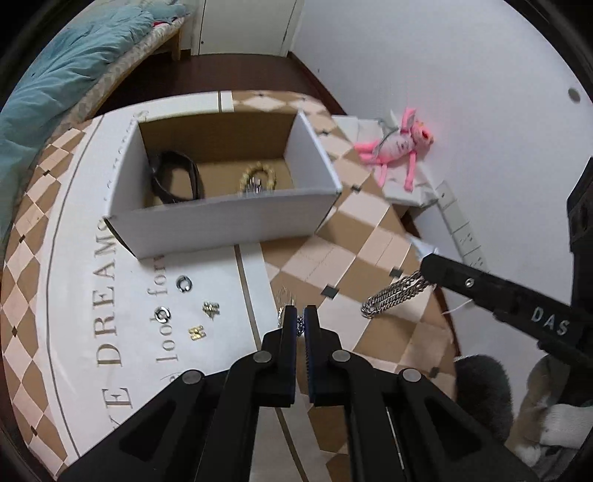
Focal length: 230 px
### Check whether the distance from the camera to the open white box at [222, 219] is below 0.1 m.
No.

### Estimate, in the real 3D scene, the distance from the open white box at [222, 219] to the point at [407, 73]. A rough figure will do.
About 0.97 m.

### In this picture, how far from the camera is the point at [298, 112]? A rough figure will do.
About 0.21 m.

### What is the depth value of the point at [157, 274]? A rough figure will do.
About 0.17 m.

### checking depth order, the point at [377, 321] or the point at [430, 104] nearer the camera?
The point at [377, 321].

